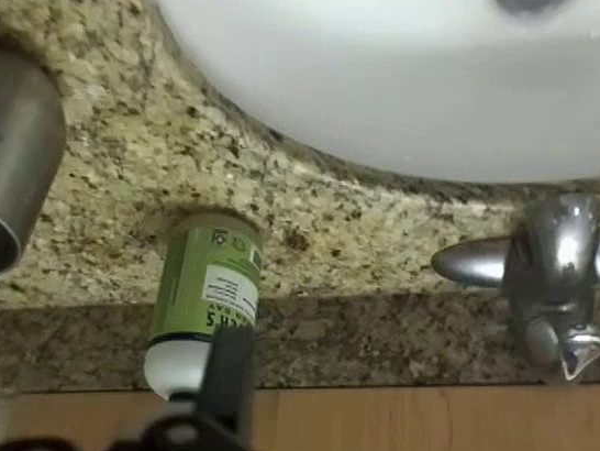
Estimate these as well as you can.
How wide does the green soap bottle @ (x=209, y=295) measure, in cm?
A grasp on the green soap bottle @ (x=209, y=295) requires a jaw opening of about 6.7 centimeters.

The green soap bottle @ (x=209, y=295) — real length, in cm?
Physically, the green soap bottle @ (x=209, y=295) is about 12.6 centimeters in length.

Compute the depth of the white basin @ (x=560, y=107) in camera coordinates. Use cm.
The distance from the camera to the white basin @ (x=560, y=107) is 49.1 centimeters.

Is the chrome faucet @ (x=554, y=272) or is the granite worktop @ (x=110, y=196) the farther one from the camera?
Checking the chrome faucet @ (x=554, y=272) against the granite worktop @ (x=110, y=196), the farther from the camera turns out to be the granite worktop.

